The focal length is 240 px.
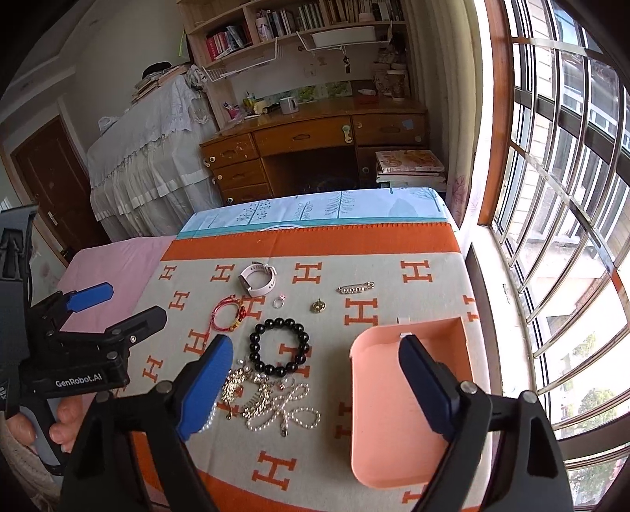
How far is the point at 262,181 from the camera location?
126.1 cm

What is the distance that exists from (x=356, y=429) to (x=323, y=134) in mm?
1127

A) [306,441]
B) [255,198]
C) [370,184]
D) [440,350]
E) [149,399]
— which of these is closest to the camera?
[149,399]

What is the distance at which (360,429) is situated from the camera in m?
0.224

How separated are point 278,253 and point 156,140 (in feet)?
4.528

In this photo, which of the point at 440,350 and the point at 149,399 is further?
the point at 440,350

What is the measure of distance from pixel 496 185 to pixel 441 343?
0.807 meters

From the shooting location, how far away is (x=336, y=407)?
0.251m

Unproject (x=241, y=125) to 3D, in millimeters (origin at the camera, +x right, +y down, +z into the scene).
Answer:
(-430, -841, 1158)

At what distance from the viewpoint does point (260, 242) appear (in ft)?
1.575

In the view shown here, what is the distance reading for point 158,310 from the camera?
0.491 ft

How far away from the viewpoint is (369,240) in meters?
0.417

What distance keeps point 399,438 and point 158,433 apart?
251 mm

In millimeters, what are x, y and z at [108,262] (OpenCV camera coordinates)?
(-1066, -48, 900)

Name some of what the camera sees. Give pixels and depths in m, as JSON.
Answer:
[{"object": "pink tray", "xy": [397, 418], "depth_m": 0.224}]

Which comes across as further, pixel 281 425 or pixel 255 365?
pixel 255 365

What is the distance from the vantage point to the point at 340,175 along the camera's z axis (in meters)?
1.369

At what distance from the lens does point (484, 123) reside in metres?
0.420
